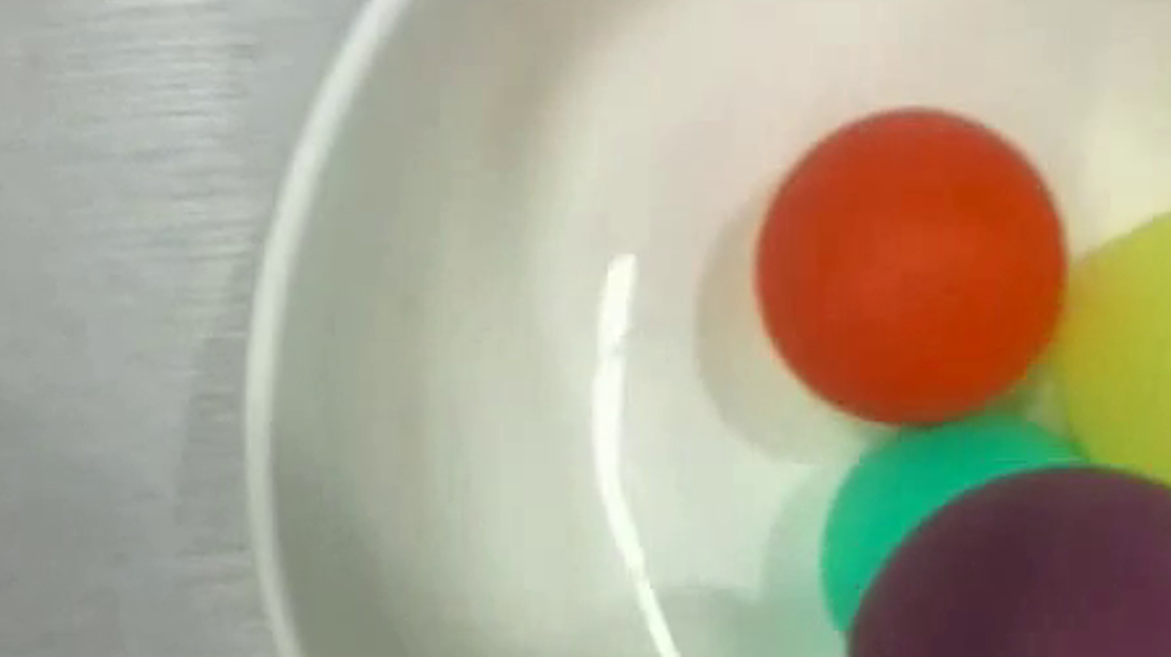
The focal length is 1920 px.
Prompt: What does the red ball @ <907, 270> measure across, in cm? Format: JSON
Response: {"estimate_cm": 3.7}

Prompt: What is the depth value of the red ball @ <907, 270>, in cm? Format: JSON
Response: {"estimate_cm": 22.6}

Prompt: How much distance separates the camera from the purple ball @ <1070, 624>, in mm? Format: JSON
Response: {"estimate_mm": 156}

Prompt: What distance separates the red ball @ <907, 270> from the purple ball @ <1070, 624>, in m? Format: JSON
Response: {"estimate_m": 0.081}

